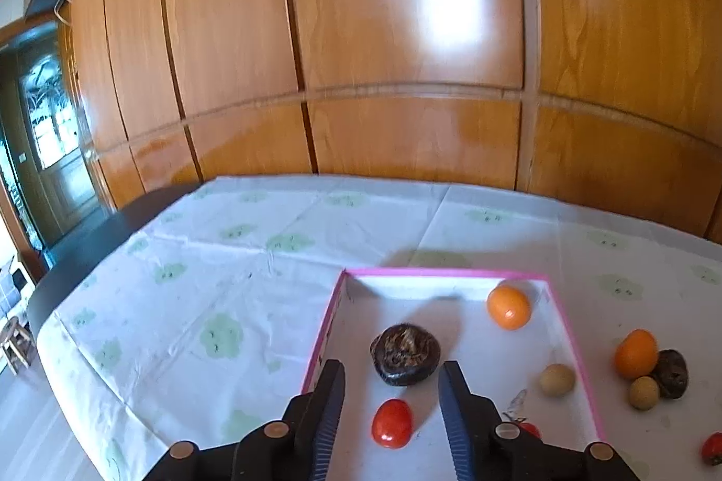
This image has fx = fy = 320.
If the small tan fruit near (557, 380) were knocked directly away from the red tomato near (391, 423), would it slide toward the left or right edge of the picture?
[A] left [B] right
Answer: [B]
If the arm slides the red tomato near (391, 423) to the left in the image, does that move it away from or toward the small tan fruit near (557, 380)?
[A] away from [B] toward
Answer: [A]
